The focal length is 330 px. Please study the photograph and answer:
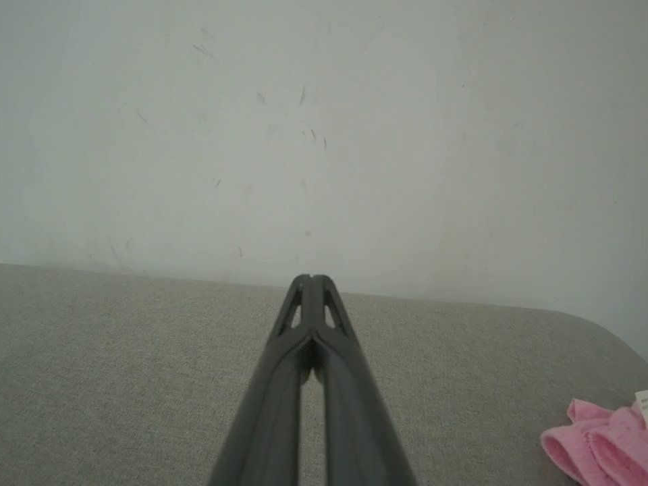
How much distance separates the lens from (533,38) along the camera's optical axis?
414 mm

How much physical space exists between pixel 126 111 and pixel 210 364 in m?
0.44

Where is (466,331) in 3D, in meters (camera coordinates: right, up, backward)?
(0.168, -0.105, -0.402)

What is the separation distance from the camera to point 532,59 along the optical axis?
0.42 meters

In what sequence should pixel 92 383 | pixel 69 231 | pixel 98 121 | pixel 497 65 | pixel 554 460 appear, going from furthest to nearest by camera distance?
pixel 69 231, pixel 98 121, pixel 497 65, pixel 92 383, pixel 554 460

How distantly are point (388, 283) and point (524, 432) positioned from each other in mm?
339

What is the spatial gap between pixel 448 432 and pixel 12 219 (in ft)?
2.79

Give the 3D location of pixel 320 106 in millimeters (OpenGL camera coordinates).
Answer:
(-6, 196, -480)

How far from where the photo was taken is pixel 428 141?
0.48 meters

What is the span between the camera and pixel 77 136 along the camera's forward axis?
0.55 m

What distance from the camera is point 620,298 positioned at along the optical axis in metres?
0.55

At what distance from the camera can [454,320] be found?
424mm

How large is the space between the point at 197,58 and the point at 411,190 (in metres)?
0.37

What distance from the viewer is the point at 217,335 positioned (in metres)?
0.36

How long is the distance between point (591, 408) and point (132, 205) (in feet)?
2.25

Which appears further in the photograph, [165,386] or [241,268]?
[241,268]

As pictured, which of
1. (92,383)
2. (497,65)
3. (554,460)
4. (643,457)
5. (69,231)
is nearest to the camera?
(643,457)

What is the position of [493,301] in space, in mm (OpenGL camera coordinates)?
(292, -102, -586)

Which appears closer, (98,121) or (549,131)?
(549,131)

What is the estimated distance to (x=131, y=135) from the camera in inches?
21.03

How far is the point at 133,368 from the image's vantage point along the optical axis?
1.003 feet

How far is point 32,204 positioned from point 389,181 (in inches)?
26.79

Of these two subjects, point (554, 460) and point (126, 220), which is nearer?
point (554, 460)
